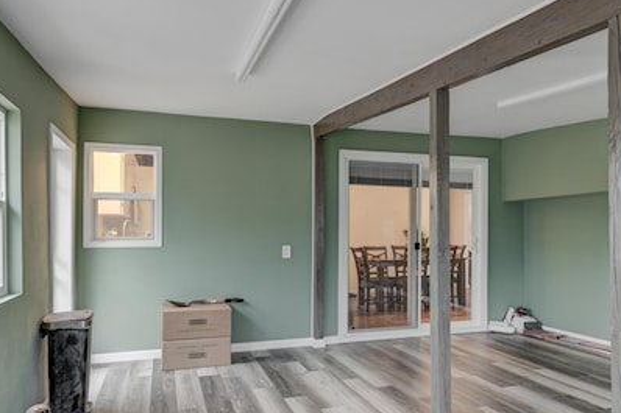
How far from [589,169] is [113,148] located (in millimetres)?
5037

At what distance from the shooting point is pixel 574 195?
5.80 meters

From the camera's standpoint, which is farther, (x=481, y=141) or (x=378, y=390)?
(x=481, y=141)

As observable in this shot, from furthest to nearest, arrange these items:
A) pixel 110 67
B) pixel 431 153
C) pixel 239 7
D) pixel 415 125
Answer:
pixel 415 125 > pixel 110 67 > pixel 431 153 > pixel 239 7

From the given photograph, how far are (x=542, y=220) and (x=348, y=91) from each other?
353 centimetres

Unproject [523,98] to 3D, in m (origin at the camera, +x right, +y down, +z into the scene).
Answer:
(1.92, -0.96, 4.53)

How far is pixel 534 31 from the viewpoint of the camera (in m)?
2.70

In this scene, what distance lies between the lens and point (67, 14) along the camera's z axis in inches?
120

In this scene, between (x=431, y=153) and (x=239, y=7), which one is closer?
(x=239, y=7)

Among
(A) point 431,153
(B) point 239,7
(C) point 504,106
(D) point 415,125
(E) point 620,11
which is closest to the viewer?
(E) point 620,11

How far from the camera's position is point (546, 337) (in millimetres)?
5905

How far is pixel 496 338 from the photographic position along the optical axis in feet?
19.7

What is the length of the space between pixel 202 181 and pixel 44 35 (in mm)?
2393

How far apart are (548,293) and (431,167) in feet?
12.8

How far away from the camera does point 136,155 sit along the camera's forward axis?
17.8ft

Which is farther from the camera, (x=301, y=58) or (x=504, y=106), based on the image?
(x=504, y=106)

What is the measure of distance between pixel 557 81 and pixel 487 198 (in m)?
2.69

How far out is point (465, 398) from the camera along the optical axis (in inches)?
153

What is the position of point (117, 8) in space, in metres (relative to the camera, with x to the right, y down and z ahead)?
(-1.04, -1.07, 2.94)

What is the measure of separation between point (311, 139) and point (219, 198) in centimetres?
127

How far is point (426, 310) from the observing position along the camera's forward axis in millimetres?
6345

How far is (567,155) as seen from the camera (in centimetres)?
566

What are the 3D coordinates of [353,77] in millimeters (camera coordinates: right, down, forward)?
(348, -1011, 4083)
